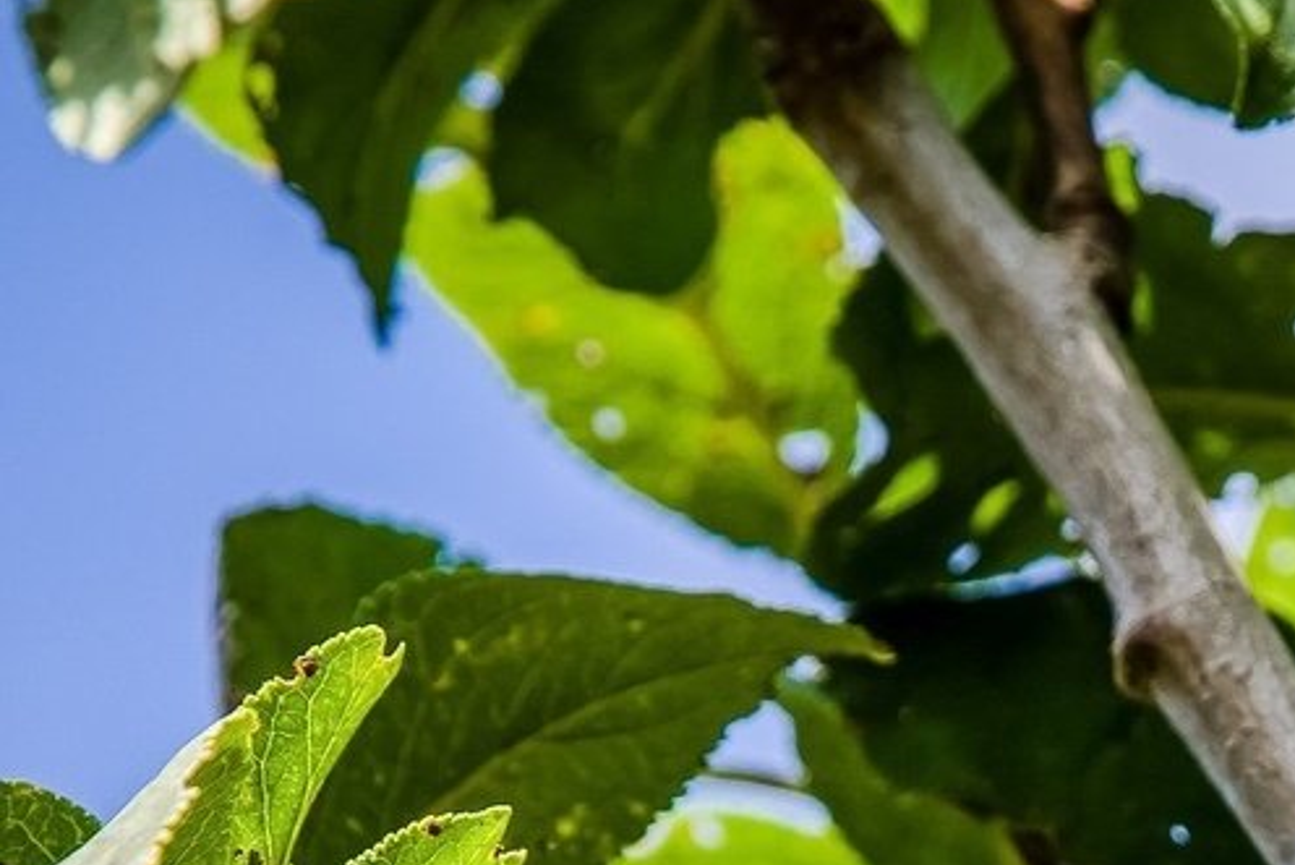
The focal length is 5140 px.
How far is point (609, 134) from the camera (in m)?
0.51
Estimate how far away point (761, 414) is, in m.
0.54
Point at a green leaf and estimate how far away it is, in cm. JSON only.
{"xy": [557, 712], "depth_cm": 40.7}
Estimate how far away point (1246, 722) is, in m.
0.40
